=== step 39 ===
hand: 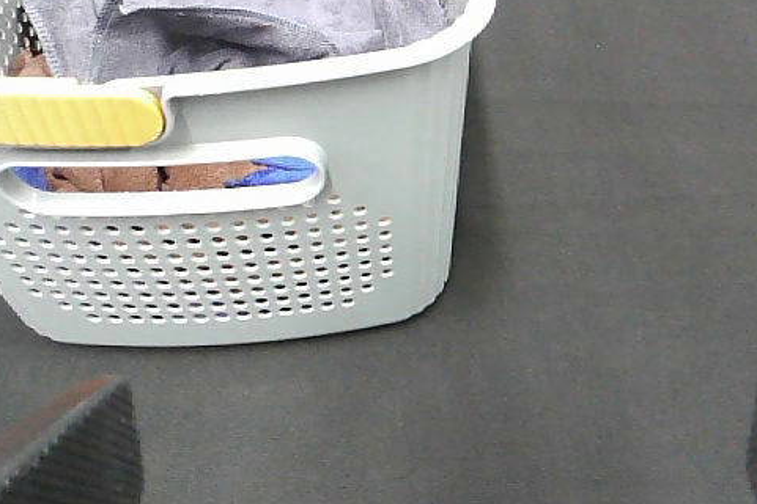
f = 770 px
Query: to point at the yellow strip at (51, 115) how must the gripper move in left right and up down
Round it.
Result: 13 cm left and 1 cm up.
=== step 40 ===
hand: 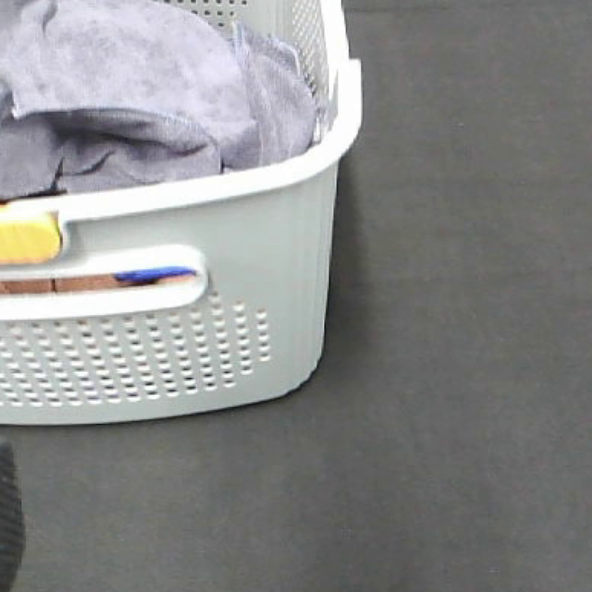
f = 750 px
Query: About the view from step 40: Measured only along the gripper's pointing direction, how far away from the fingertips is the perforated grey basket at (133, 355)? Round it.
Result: 23 cm.
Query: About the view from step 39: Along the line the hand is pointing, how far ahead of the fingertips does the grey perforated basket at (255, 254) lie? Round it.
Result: 22 cm.
